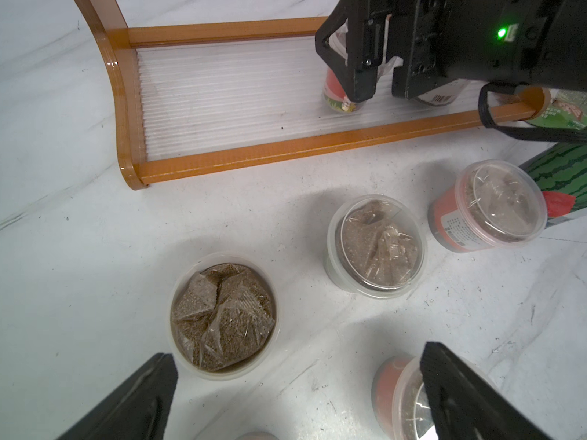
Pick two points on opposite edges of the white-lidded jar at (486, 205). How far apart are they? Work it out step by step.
True size ≈ 7.3 cm
Opposite edges: (482, 161), (490, 247)
Size in the image = √((490 − 482)² + (247 − 161)²) = 86 px
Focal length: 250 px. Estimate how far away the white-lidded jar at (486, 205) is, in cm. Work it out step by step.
Depth = focal length × true size ÷ size in the image = 250 × 7.3 ÷ 86 = 21.2 cm
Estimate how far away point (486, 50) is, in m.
0.141
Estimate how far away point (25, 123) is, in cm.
25.0
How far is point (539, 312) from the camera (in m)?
0.252
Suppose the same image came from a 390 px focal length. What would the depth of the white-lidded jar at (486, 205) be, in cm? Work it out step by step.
Depth = focal length × true size ÷ size in the image = 390 × 7.3 ÷ 86 = 33.1 cm
